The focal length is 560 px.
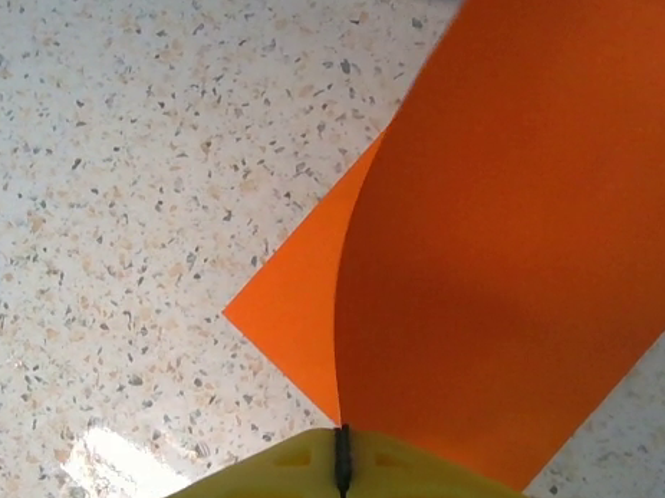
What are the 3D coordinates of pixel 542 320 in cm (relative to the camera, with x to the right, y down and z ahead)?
(5.7, 2.0, 15.2)

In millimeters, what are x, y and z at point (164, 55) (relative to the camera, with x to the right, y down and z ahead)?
(-58, -67, 194)

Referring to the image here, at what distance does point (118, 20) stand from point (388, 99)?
0.103 metres

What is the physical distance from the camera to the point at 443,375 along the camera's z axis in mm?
152

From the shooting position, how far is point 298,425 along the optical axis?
16.4 centimetres

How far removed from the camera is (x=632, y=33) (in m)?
0.156

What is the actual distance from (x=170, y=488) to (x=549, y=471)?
0.109m

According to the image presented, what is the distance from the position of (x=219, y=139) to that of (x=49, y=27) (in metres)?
0.083

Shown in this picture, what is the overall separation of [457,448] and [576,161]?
0.085m

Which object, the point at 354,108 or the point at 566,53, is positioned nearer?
the point at 566,53

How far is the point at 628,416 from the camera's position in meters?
0.149

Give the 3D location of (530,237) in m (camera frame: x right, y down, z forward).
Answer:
(0.055, -0.003, 0.154)

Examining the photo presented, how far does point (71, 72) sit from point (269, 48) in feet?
0.240

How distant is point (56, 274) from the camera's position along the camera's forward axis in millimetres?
187

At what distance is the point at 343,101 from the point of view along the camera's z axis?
7.07 inches

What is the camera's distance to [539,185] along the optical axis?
0.509ft

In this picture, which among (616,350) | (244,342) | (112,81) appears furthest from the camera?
(112,81)

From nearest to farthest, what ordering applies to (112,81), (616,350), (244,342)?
1. (616,350)
2. (244,342)
3. (112,81)

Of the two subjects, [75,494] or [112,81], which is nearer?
[75,494]

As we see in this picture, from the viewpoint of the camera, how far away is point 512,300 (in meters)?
0.153

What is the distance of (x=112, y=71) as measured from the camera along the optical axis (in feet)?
0.646

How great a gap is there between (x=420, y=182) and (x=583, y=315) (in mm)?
57
